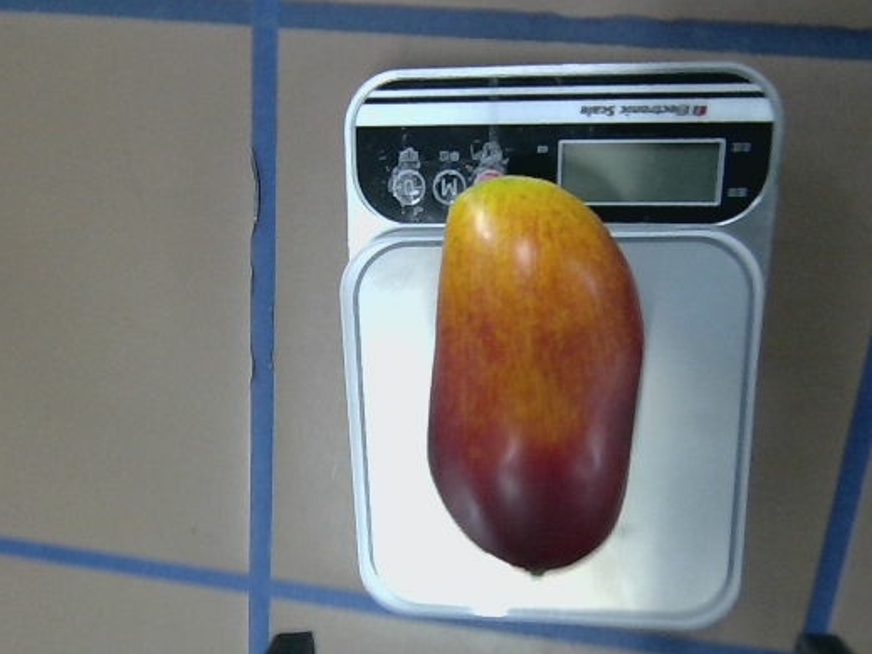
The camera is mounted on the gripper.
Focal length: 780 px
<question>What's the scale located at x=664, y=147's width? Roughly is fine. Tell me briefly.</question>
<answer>Best guess: 14 cm.</answer>
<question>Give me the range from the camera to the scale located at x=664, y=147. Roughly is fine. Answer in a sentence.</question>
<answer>The depth is 26 cm.</answer>
